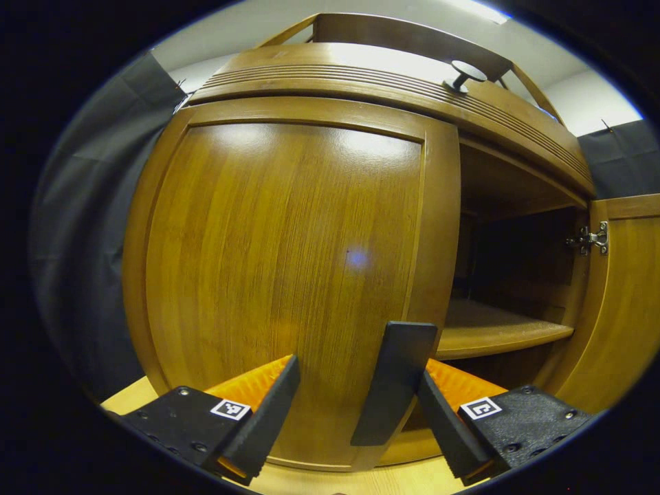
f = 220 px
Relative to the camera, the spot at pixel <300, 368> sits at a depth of 0.14 m.
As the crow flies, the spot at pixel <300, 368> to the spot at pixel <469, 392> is 0.11 m.
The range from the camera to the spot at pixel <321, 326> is 0.14 m.
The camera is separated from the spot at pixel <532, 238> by 0.27 m.
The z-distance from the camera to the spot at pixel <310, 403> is 0.13 m.
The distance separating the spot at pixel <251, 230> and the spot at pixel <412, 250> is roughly 0.11 m.
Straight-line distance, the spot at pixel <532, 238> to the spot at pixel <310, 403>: 0.43 m.
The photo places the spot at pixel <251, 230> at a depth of 0.14 m.
